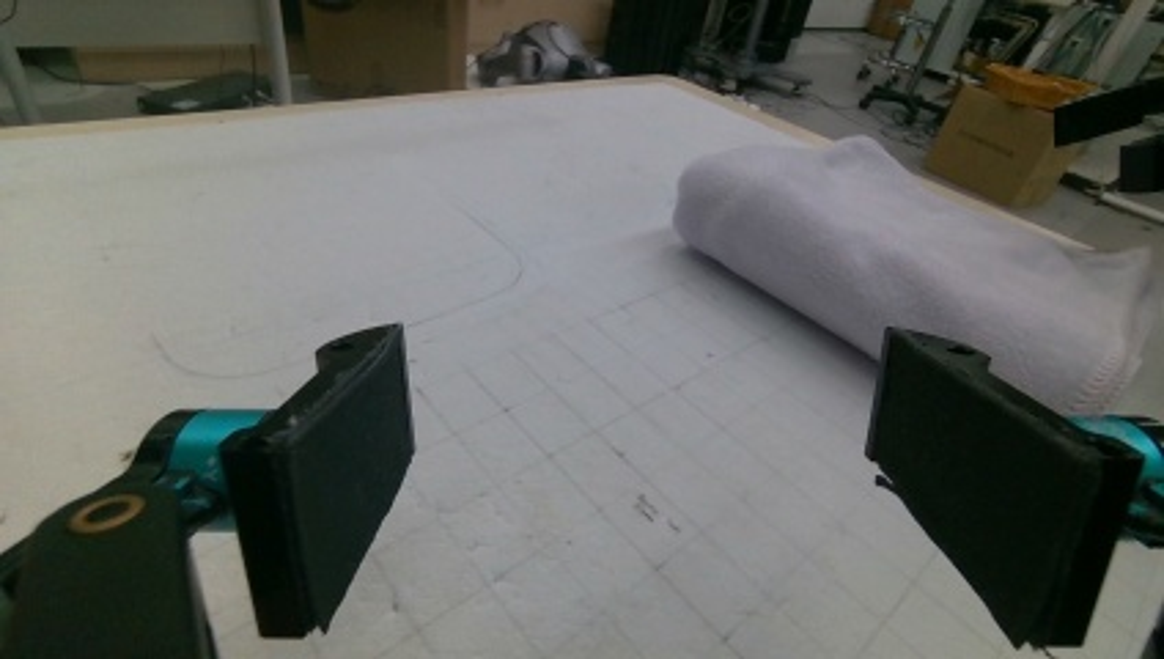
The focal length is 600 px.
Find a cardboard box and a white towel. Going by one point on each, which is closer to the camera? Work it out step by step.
Cardboard box: at (995, 157), depth ~ 233.3 cm
White towel: at (874, 253), depth ~ 23.7 cm
Comparison: 23.7 < 233.3
Answer: white towel
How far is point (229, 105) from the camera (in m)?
1.916
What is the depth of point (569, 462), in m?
0.187
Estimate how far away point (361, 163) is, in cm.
33.4
